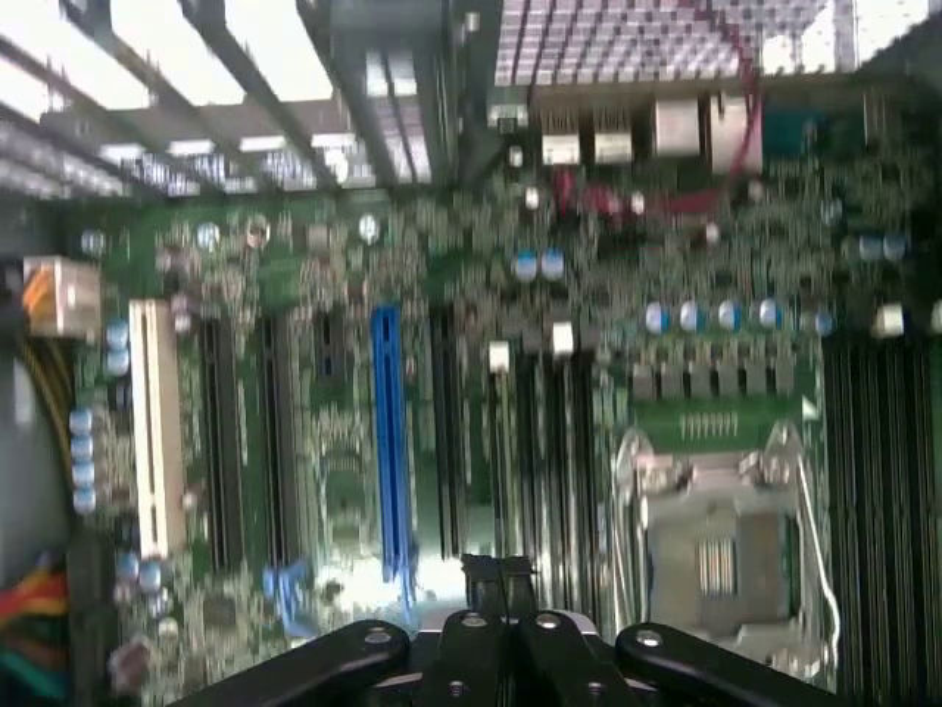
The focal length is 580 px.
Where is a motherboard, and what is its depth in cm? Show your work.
Location: (345, 391)
Endpoints: (78, 403), (824, 381)
Apparent size = sqrt((824 - 78)^2 + (403 - 381)^2) = 746 px
Actual size ≈ 27.2 cm
Depth = focal length * actual size / apparent size = 580 * 27.2 / 746 = 21.1 cm
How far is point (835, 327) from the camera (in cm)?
20.9
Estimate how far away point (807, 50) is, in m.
0.162
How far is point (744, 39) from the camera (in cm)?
15.4
